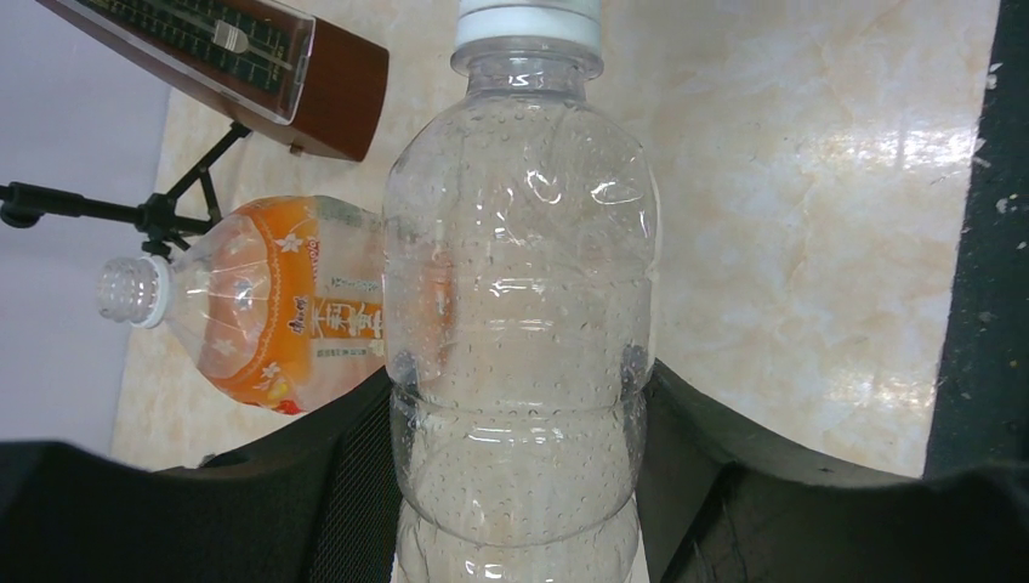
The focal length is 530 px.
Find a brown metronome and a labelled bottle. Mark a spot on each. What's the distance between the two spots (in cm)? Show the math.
Brown metronome: pixel (273, 66), depth ~ 35.7 cm
Labelled bottle: pixel (266, 300), depth ~ 24.3 cm
Difference in the image plane ~ 16.7 cm
Depth difference = 35.7 - 24.3 = 11.4 cm
Distance = sqrt(difference in the image plane**2 + depth difference**2) = sqrt(16.7**2 + 11.4**2) = 20.2 cm
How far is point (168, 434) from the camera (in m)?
0.525
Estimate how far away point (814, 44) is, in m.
0.271
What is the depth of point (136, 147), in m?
0.560
